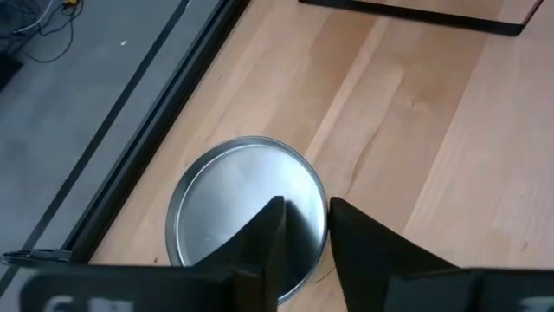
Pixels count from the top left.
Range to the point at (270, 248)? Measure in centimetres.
6.6
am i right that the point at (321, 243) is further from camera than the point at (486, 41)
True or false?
false
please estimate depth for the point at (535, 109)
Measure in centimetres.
19.0
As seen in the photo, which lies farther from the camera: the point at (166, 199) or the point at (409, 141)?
point at (166, 199)
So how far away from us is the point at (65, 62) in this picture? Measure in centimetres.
174.9
